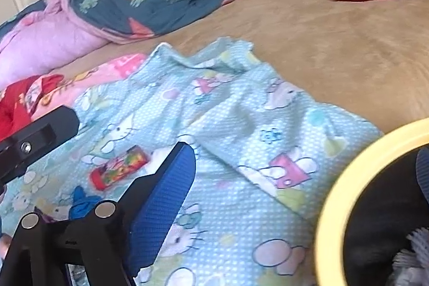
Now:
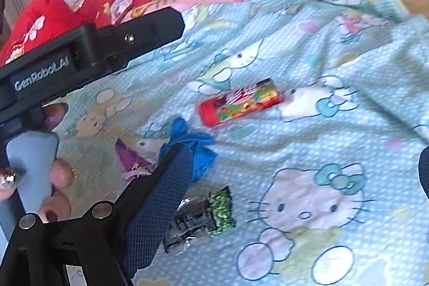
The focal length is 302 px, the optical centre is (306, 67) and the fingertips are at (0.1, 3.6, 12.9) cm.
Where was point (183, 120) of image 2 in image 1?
[81, 188]
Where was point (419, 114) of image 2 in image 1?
[238, 156]
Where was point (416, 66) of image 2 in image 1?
[245, 115]
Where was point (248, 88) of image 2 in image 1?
[121, 155]
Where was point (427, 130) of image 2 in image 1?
[244, 169]
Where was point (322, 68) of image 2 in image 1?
[178, 130]
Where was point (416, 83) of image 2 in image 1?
[245, 129]
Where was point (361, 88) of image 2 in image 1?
[201, 142]
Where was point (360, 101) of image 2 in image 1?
[202, 153]
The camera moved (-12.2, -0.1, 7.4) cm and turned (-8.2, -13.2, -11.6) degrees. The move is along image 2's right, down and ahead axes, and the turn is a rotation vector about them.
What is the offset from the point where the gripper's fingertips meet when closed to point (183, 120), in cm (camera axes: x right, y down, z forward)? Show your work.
Same point in image 1: (81, 188)
Lens distortion: too large to triangulate
Estimated depth: about 33.7 cm
Right of the camera: about -14.8 cm
Down from the camera: about 6.5 cm
From the fingertips = (right, down, depth) - fingertips = (-14.8, 6.5, 33.7) - (0.1, 3.6, 12.9) = (-14.9, 2.9, 20.8) cm
Between the fingers? no
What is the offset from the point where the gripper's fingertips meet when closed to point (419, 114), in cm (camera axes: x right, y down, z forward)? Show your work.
Same point in image 1: (238, 156)
Lens distortion: too large to triangulate
Estimated depth: about 27.3 cm
Right of the camera: about 10.8 cm
Down from the camera: about 4.5 cm
From the fingertips = (right, down, depth) - fingertips = (10.8, 4.5, 27.3) - (0.1, 3.6, 12.9) = (10.7, 0.9, 14.4) cm
Between the fingers? no
